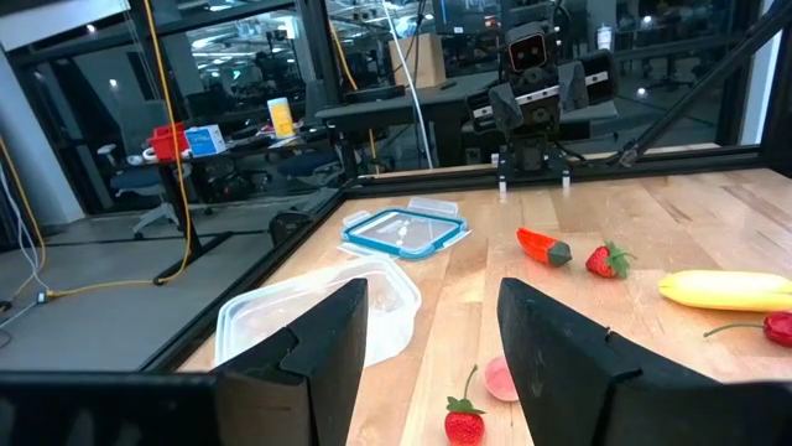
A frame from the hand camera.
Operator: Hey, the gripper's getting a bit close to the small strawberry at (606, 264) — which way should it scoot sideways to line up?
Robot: Right
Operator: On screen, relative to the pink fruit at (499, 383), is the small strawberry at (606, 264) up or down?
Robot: Up
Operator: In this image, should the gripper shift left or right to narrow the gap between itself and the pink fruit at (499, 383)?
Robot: Right
